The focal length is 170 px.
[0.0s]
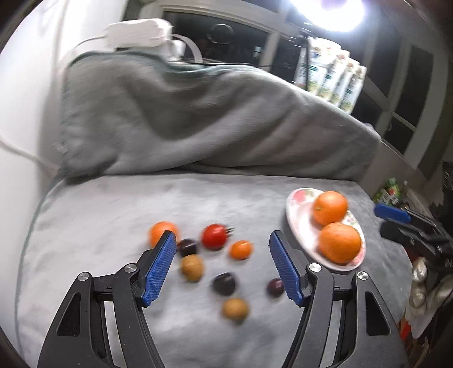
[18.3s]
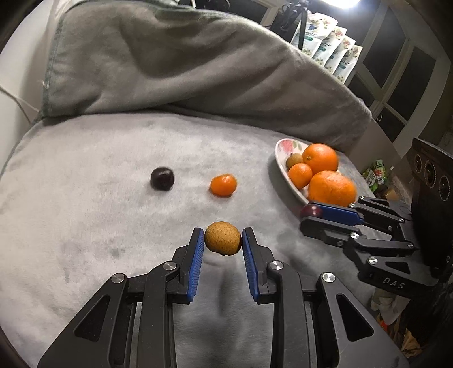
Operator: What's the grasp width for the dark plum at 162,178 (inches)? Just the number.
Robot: 1.0
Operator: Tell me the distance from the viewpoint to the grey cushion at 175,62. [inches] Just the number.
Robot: 8.3
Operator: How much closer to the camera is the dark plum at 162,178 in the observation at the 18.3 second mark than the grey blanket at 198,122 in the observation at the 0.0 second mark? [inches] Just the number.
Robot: 3.9
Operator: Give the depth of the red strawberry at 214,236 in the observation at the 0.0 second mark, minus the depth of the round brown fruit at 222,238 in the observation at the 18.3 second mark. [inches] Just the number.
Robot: 3.5
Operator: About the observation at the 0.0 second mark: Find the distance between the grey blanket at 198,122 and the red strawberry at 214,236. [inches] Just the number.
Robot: 7.0
